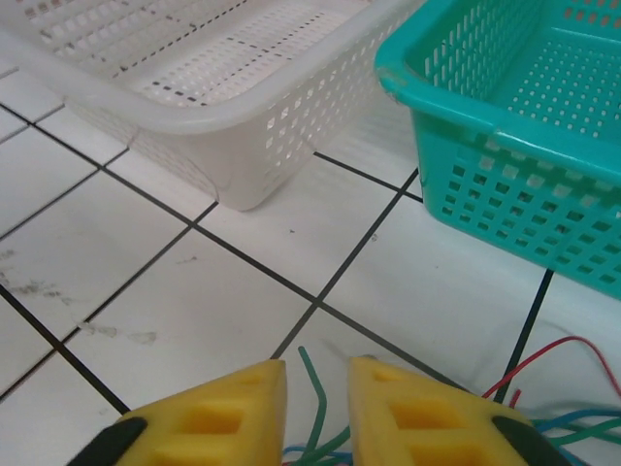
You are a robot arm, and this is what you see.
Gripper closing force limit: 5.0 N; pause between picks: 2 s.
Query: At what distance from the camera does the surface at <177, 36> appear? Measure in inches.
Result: 14.7 inches
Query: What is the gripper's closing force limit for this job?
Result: The closing force limit is 5.0 N.
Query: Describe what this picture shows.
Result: A yellow two-fingered gripper is held over a white tiled surface with some thin coloured wires near it, and a white basket and a teal basket stand further back.
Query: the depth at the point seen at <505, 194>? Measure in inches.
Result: 7.1 inches
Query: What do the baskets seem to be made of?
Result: Moulded plastic.
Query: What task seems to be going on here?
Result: The gripper seems to be picking up loose wires, perhaps to sort them into the baskets.
